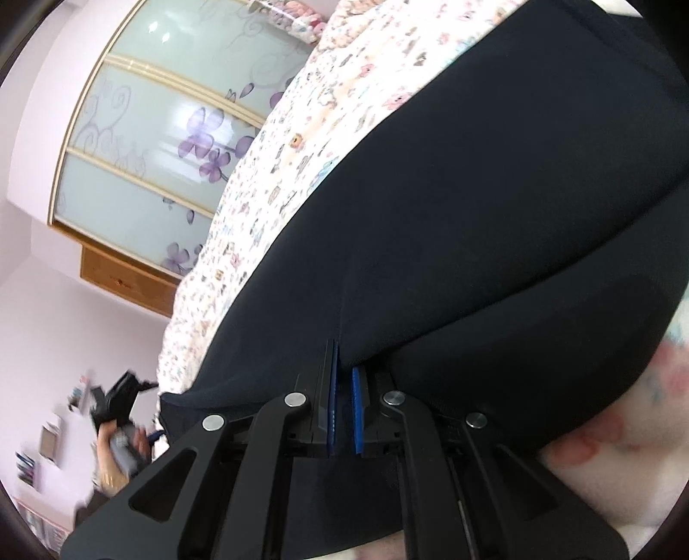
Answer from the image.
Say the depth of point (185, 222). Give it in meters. 1.931 m
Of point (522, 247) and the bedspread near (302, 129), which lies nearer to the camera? point (522, 247)
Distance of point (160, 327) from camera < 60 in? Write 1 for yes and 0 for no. 0
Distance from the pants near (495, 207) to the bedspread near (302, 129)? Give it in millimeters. 326 mm
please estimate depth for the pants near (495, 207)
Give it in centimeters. 7.9 cm
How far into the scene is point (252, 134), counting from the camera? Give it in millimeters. 1715 mm
